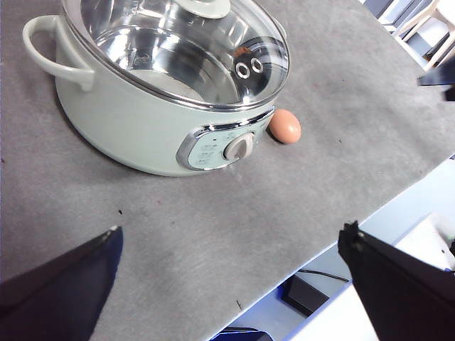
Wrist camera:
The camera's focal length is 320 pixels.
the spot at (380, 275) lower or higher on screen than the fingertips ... lower
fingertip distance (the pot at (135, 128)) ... 20 cm
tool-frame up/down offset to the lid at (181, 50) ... up: 7 cm
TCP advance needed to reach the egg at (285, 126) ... 36 cm
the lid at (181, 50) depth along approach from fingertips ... 36 cm
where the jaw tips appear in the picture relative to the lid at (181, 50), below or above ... below
